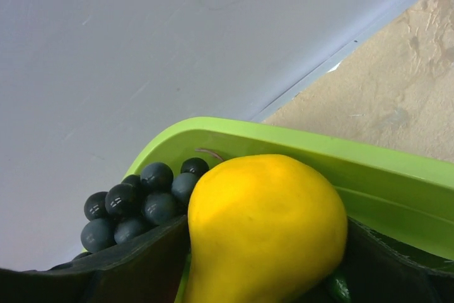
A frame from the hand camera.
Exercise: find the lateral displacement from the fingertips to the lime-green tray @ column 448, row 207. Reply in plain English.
7.0 centimetres to the right or so.
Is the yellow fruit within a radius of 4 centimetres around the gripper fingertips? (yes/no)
no
